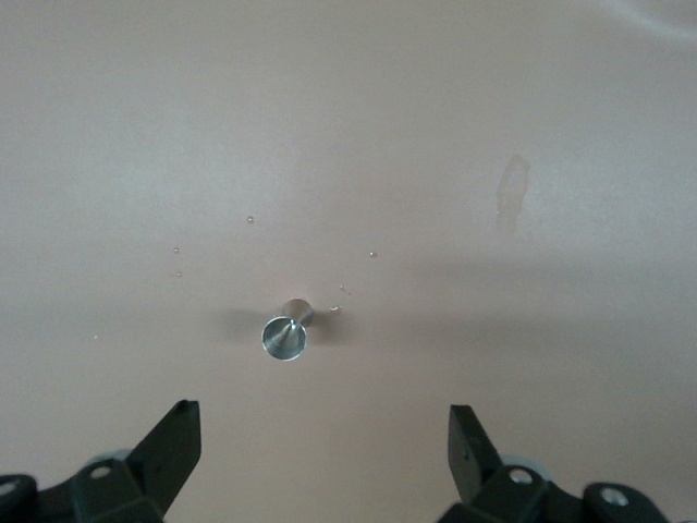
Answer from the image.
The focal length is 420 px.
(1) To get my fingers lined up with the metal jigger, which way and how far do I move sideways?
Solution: left: 6.2 centimeters
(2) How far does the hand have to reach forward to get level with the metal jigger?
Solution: 28.8 centimeters
